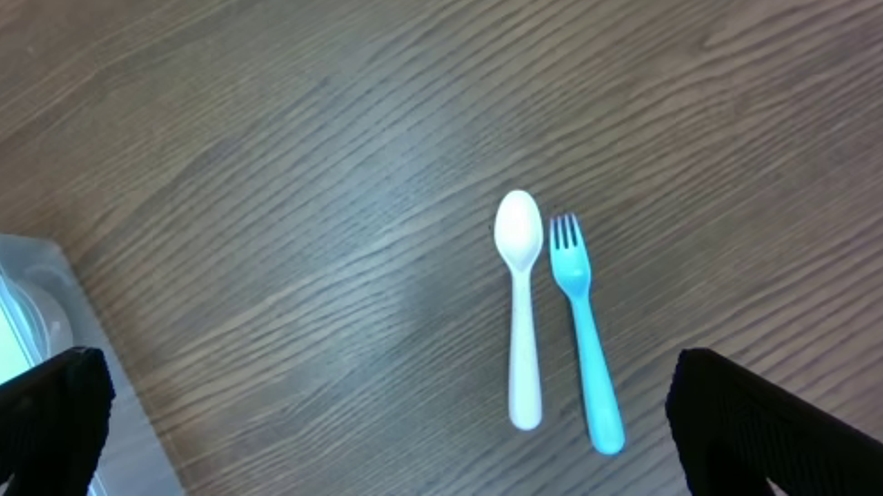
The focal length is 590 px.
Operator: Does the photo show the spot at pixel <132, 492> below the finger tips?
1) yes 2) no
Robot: 1)
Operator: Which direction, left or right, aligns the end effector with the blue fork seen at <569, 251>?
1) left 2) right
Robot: 2)
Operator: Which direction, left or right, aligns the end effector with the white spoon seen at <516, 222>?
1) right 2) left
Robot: 1)
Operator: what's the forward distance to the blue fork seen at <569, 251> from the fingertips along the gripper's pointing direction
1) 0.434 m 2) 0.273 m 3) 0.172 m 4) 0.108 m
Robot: 2)
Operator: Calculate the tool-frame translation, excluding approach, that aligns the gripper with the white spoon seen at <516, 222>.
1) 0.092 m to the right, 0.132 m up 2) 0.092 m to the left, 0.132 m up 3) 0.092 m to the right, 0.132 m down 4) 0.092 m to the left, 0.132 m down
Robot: 3)
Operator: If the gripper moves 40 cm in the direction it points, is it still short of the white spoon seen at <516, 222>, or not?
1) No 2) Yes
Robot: 1)
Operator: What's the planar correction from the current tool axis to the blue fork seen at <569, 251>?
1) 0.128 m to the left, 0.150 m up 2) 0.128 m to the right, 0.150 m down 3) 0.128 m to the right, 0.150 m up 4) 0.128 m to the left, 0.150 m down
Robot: 2)
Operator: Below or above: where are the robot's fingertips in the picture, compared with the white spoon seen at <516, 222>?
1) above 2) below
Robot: 2)
